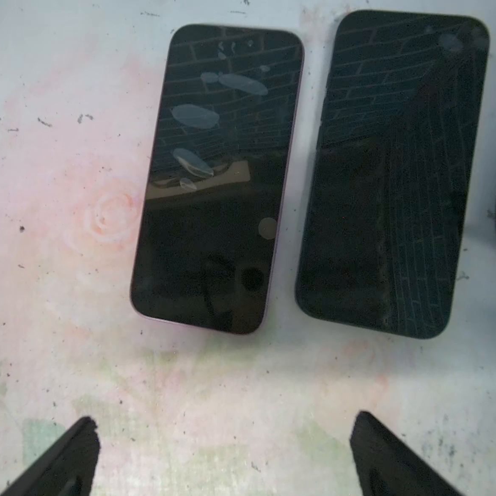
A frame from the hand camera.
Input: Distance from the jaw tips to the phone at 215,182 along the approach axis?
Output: 3.4 in
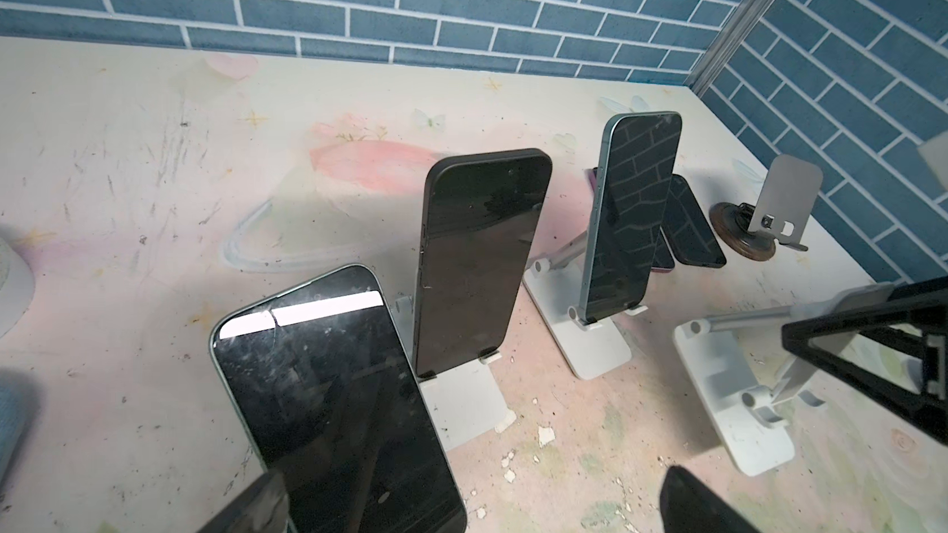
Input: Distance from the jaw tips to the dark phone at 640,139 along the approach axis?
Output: 7.9 in
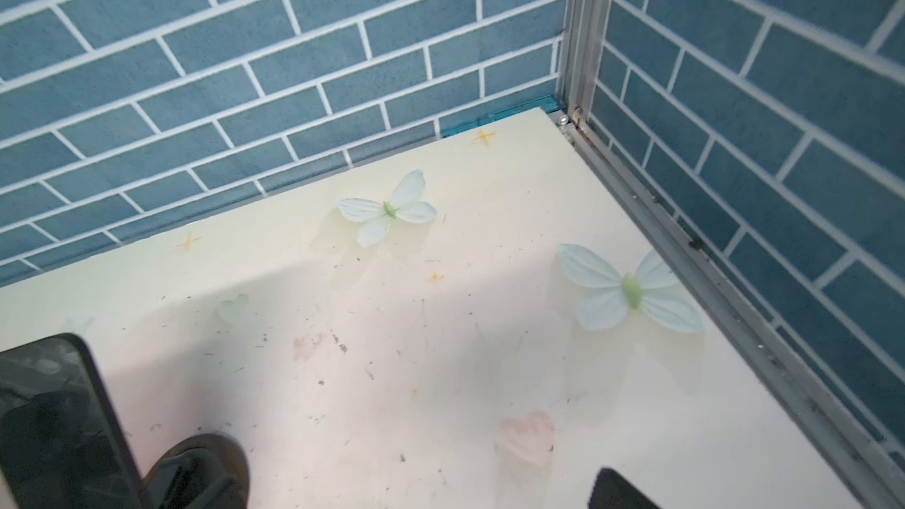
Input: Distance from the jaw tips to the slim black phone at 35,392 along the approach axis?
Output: 3.1 in
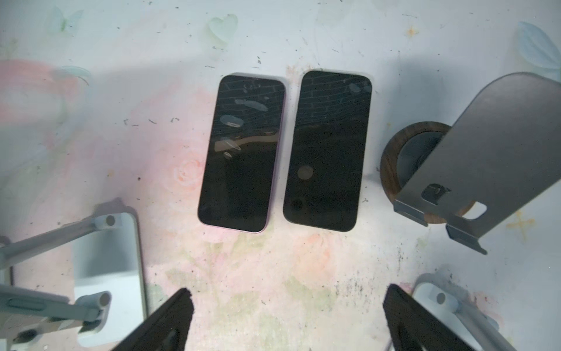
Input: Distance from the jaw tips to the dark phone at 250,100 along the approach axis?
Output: 6.2 in
